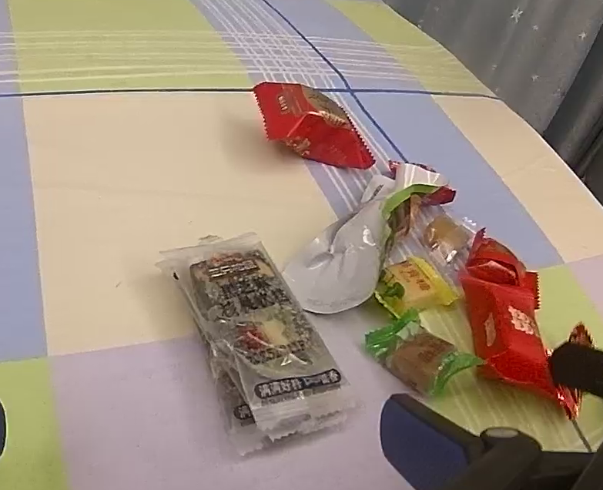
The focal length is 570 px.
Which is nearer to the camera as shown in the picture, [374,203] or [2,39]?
[374,203]

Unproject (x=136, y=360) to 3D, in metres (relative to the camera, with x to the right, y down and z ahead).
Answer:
(-0.059, 0.042, 0.201)

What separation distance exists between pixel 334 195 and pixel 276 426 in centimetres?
15.5

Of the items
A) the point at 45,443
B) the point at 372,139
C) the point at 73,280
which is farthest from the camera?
the point at 372,139

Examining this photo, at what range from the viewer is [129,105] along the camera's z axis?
0.311 metres

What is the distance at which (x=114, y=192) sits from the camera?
258 millimetres

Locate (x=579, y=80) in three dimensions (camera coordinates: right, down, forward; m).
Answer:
(0.696, -0.395, 1.256)

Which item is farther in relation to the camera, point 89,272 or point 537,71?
point 537,71

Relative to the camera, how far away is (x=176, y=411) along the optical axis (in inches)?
7.54

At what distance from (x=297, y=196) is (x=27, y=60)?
18.9cm

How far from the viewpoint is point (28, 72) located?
1.006 feet

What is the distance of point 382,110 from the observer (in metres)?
0.396

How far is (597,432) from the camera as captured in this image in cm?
24.6

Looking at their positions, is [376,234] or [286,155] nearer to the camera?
[376,234]

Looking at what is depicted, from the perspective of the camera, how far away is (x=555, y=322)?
0.961 feet

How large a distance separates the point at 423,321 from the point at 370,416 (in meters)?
0.062

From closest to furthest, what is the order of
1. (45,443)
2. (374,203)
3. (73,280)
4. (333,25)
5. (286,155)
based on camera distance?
(45,443)
(73,280)
(374,203)
(286,155)
(333,25)

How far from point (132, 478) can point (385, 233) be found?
0.148 metres

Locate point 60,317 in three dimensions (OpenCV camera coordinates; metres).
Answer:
(-0.090, 0.027, 0.202)

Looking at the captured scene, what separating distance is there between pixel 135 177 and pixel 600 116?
1.353 meters

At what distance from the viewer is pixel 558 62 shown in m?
1.092

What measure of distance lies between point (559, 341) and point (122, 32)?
33.9cm

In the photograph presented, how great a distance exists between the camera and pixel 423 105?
1.387ft
